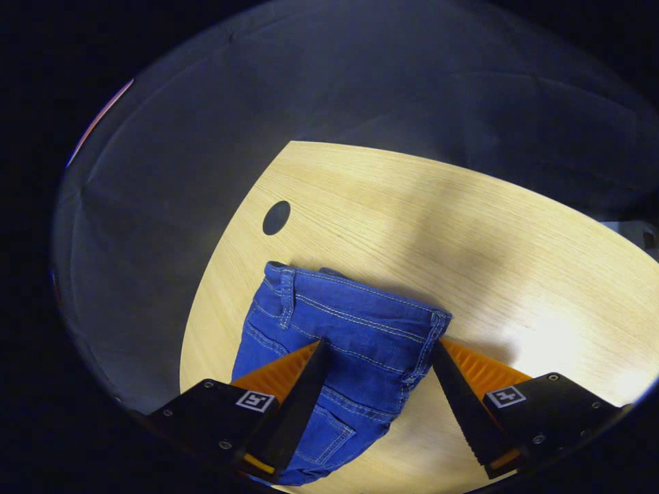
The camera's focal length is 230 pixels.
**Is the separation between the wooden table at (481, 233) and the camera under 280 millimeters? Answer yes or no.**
Yes.

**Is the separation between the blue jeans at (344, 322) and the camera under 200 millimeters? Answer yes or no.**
Yes.

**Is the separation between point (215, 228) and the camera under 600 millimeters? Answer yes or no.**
Yes.

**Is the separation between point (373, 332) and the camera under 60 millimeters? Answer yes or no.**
No.

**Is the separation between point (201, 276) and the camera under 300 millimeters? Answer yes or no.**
No.

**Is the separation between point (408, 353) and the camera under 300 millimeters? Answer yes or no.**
Yes.

